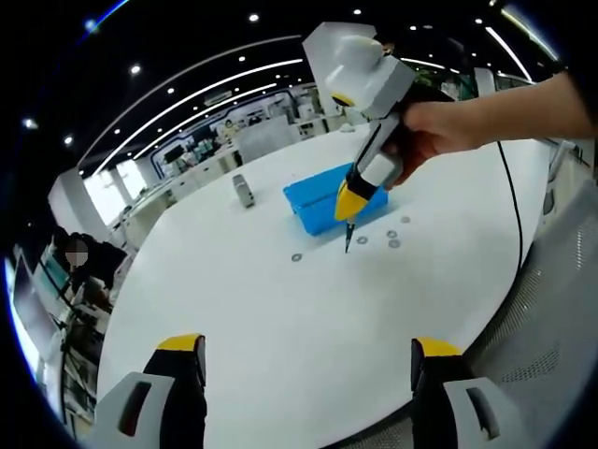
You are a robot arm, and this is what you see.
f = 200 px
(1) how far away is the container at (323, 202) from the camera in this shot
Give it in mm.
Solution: Around 285 mm.
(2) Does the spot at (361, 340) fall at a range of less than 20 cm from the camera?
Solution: Yes.
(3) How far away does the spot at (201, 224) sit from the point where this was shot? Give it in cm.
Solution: Around 51.7 cm.
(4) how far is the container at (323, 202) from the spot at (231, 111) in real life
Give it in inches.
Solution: Around 225.8 in.
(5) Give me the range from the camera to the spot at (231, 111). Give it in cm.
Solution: Around 423.0 cm.
